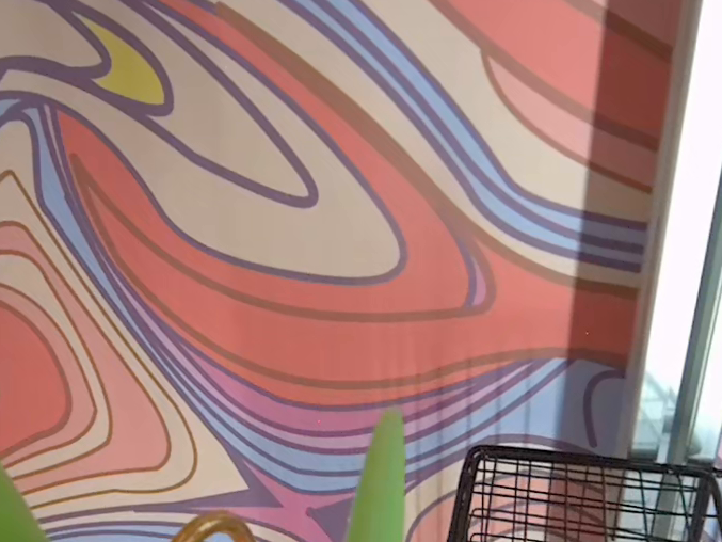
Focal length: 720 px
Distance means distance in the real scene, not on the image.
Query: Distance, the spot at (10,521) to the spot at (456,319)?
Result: about 23.5 centimetres
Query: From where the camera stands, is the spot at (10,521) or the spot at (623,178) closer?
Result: the spot at (10,521)
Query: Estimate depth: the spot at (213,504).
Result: about 39.4 centimetres
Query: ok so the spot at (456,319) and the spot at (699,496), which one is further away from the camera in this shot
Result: the spot at (456,319)
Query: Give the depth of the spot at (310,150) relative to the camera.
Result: about 30.8 centimetres
